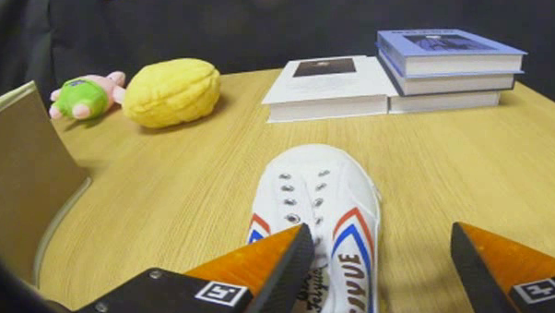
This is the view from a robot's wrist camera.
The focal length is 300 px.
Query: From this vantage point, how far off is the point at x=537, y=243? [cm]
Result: around 14.1 cm
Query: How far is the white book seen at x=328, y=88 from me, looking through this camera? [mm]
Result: around 417 mm
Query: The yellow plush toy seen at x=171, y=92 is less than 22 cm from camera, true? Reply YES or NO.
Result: NO
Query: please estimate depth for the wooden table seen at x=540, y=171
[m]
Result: around 0.197 m
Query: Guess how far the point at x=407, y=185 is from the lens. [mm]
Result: around 238 mm
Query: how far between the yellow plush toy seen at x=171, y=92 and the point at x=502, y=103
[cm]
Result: around 47.2 cm
